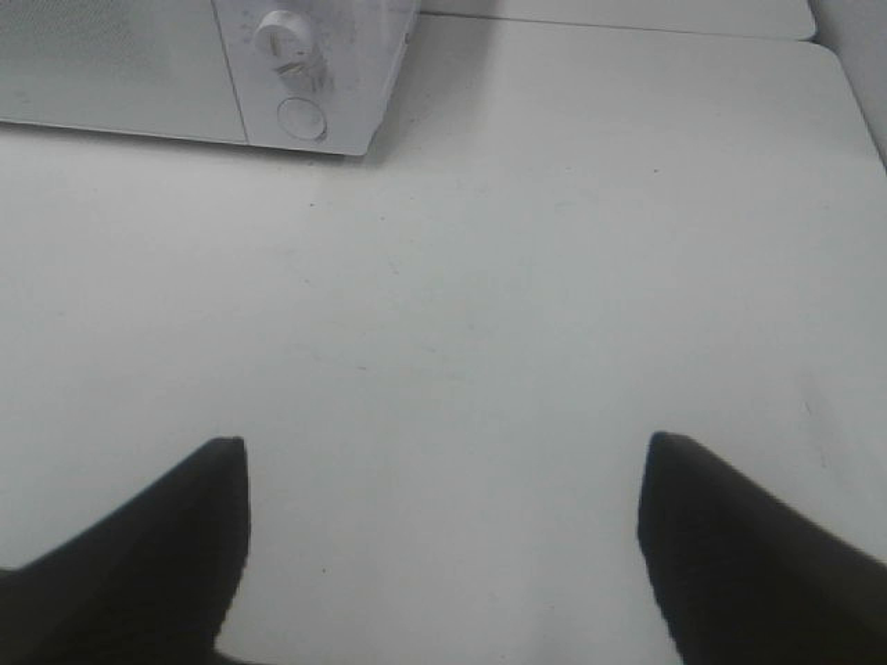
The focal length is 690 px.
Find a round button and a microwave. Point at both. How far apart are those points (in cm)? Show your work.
Round button: pixel (302, 121), depth: about 50.6 cm
Microwave: pixel (294, 75), depth: about 47.7 cm
Offset in the image plane: about 2.3 cm
Depth offset = 50.6 - 47.7 = 2.9 cm
Distance = sqrt(offset in the image plane^2 + depth offset^2) = sqrt(2.3^2 + 2.9^2) = 3.7 cm
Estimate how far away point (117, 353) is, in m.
0.432
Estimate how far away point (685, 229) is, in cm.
50.2
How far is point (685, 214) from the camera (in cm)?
51.3
